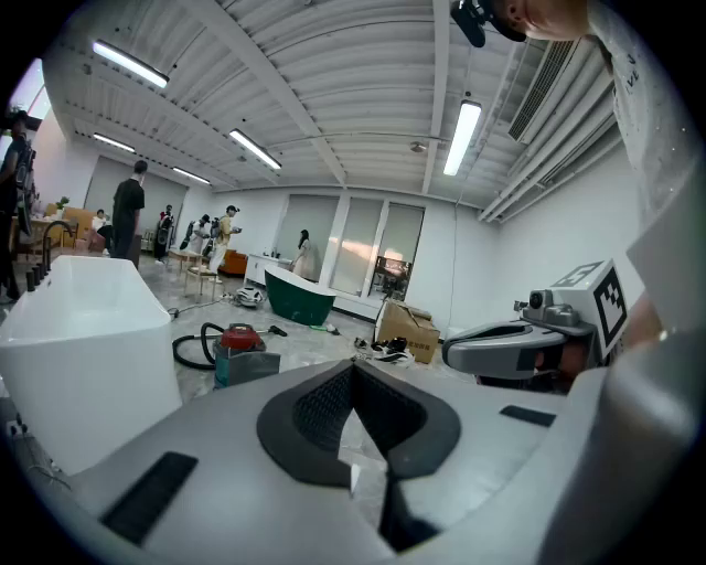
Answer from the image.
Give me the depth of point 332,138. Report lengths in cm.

220 cm.

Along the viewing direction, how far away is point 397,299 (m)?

3.40 m.

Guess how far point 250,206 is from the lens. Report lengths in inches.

172 in.

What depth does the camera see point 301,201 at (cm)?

400 cm.

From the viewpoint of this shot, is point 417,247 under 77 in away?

Nope.

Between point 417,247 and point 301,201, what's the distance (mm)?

3086 mm.

